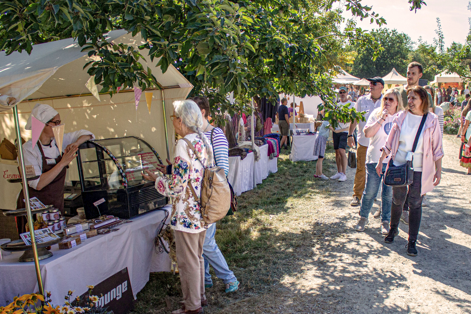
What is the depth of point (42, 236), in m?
2.701
